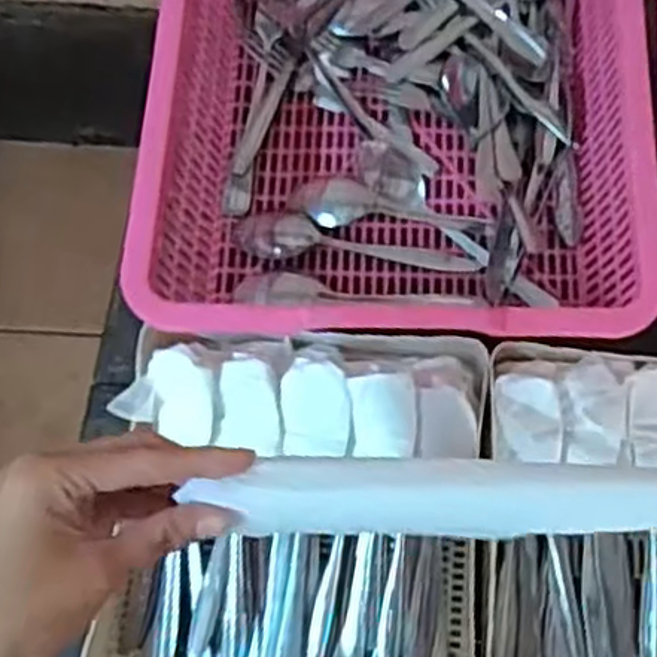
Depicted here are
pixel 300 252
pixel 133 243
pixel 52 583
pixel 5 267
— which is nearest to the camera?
pixel 52 583

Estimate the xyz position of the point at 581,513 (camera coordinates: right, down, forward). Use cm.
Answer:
(10.2, 7.4, 38.5)

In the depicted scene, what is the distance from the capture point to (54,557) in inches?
14.02

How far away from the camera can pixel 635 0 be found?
0.60 meters

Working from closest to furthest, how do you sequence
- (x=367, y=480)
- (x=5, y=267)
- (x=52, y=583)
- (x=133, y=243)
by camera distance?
(x=52, y=583) < (x=367, y=480) < (x=133, y=243) < (x=5, y=267)

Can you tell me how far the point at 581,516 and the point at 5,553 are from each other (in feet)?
0.71

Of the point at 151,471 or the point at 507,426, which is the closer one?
the point at 151,471

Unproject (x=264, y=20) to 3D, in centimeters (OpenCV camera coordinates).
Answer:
(-4.9, -23.5, 71.2)

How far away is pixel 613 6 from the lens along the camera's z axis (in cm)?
61.6

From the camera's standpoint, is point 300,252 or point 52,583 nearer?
point 52,583

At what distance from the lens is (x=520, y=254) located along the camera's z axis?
0.64 meters

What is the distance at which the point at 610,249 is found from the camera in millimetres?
599

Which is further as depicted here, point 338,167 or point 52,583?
point 338,167

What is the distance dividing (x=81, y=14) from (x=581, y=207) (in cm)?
122.5

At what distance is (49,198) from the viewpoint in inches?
61.46

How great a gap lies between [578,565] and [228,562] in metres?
0.21

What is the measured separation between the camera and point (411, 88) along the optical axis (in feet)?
2.24

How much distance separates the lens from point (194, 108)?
634 millimetres

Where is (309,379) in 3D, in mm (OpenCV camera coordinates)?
(-10, 29, 571)

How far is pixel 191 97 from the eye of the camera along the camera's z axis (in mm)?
629

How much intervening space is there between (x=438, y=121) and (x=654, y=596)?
345 millimetres

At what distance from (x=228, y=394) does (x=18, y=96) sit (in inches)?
49.83

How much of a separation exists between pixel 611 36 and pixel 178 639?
46.7 centimetres
